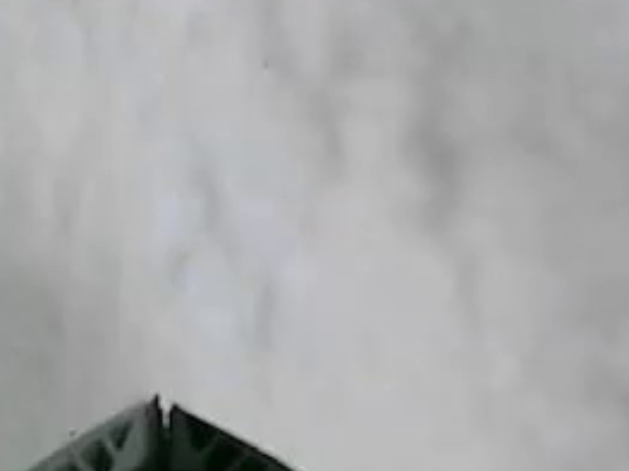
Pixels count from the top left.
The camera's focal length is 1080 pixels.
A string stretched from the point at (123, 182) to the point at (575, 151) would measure 7.0 cm.
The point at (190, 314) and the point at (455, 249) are 4.3 cm apart.
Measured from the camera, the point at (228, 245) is 17.0 cm away.
